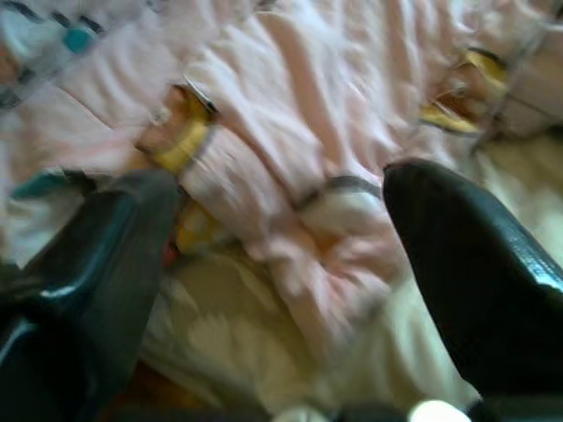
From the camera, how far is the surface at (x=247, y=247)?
about 23.0cm

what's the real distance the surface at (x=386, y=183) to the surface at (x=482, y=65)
about 22.9cm

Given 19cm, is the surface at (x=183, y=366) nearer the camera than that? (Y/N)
N

